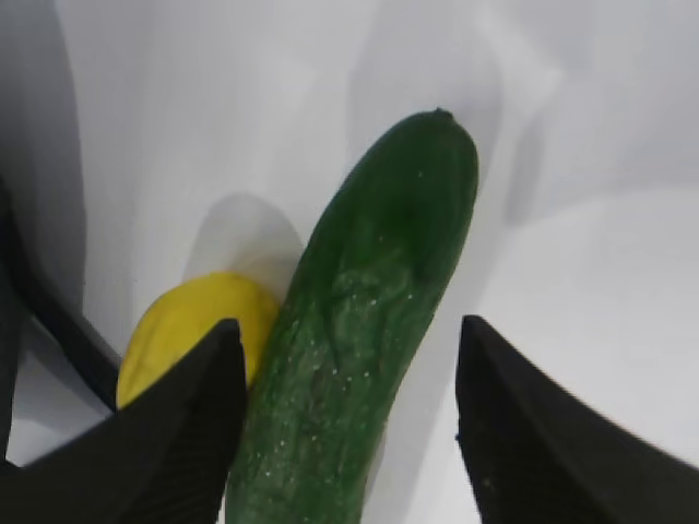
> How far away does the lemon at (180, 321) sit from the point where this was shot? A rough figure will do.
approximately 18 cm
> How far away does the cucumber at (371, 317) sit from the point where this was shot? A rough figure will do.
approximately 15 cm
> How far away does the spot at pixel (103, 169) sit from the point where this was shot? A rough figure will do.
approximately 23 cm
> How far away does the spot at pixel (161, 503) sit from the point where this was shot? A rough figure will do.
approximately 7 cm
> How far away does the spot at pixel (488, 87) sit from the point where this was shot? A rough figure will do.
approximately 16 cm
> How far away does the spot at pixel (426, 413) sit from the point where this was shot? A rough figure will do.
approximately 19 cm
